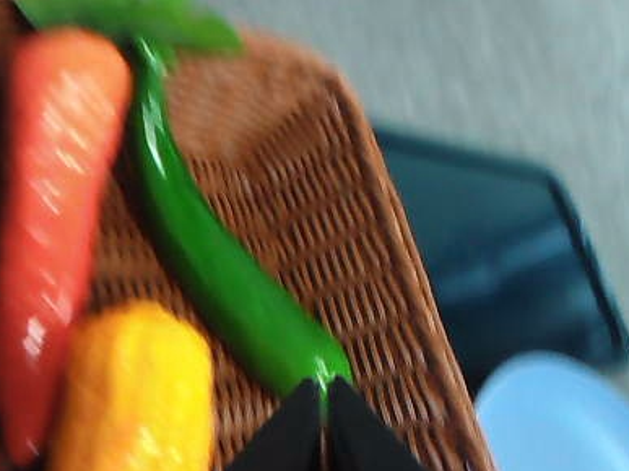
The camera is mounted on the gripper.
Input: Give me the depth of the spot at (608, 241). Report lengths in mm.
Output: Maybe 580 mm.
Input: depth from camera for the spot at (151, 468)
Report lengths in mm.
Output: Roughly 211 mm.
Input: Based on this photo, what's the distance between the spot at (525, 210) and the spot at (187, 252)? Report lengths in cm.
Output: Best guess: 30.7 cm.
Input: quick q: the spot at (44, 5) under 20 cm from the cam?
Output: No.
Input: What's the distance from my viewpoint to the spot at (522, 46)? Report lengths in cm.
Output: About 65.9 cm from the camera.
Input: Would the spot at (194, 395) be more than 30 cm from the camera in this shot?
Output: No.
